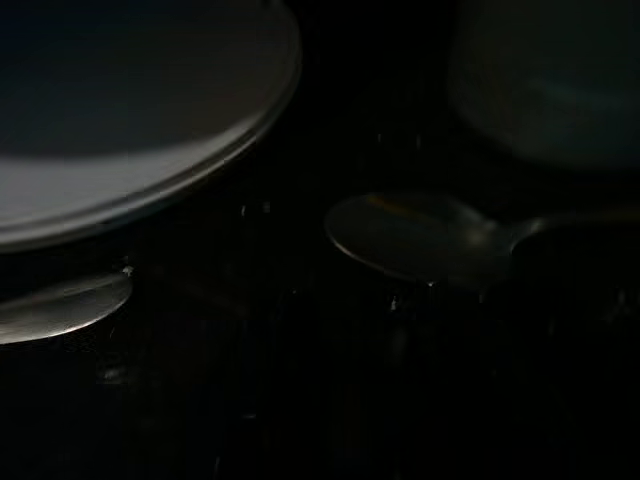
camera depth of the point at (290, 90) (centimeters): 18
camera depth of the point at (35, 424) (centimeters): 10
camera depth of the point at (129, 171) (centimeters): 15
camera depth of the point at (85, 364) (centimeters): 10
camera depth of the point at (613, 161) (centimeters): 16
